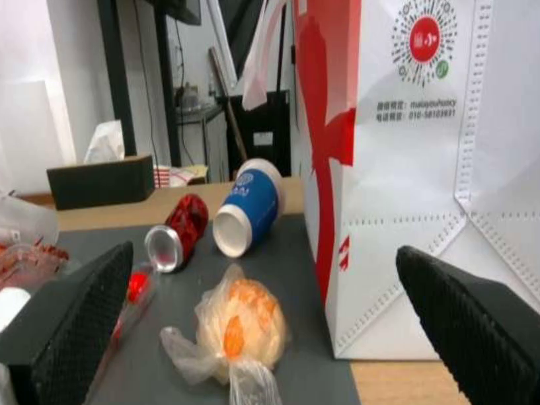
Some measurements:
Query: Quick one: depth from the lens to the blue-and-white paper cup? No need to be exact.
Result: 474 mm
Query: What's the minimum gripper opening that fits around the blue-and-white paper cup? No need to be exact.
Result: 82 mm
